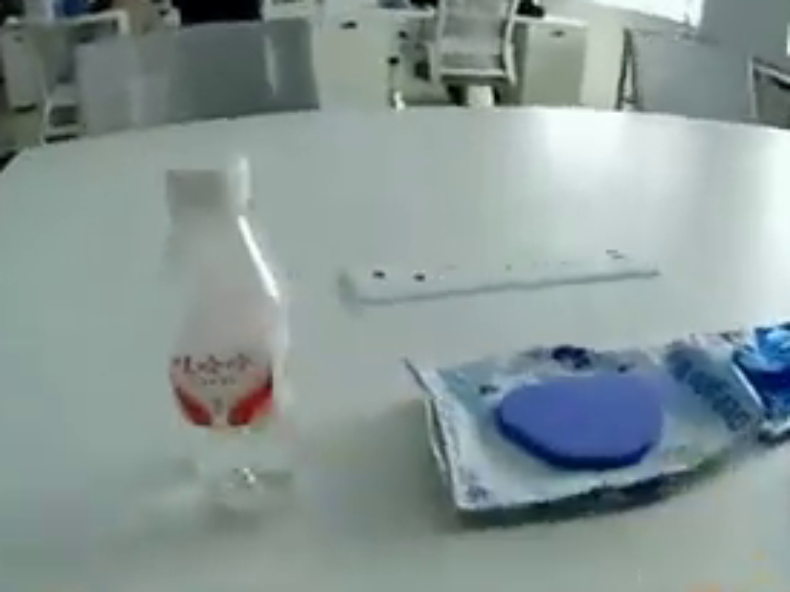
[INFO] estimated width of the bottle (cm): 4.3
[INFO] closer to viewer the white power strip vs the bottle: bottle
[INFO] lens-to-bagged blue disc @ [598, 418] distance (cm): 34.5
